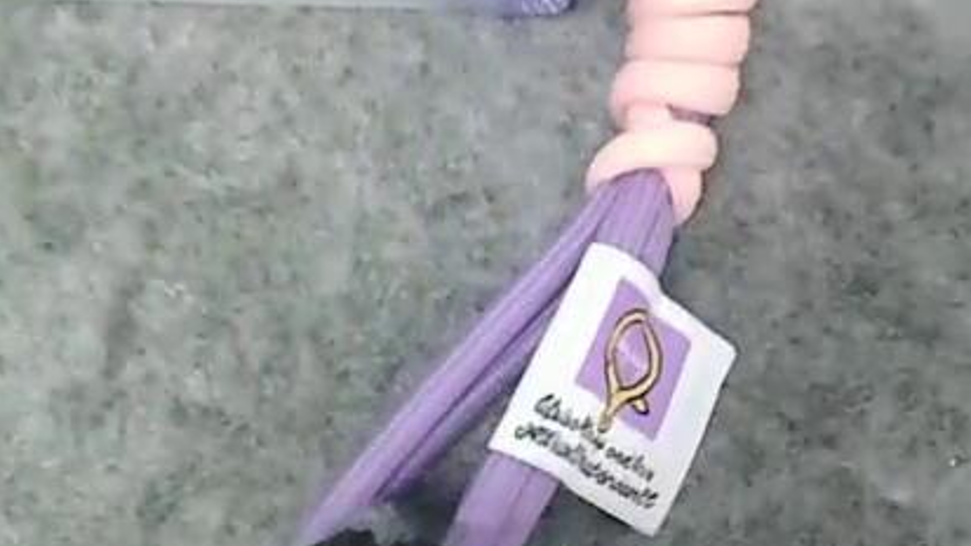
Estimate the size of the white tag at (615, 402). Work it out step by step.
Real size ≈ 2.9 cm
Edges: (571, 490), (669, 300)
Size in the image = √((669 − 571)² + (490 − 300)²) = 214 px
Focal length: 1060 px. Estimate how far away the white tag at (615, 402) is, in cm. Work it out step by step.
Distance from the camera = focal length × real size ÷ size in the image = 1060 × 2.9 ÷ 214 = 14.4 cm
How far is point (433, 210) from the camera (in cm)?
14.4
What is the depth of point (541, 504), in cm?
13.6
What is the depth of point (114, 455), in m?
0.136
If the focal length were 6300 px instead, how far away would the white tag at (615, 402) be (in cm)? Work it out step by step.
Distance from the camera = focal length × real size ÷ size in the image = 6300 × 2.9 ÷ 214 = 85.4 cm
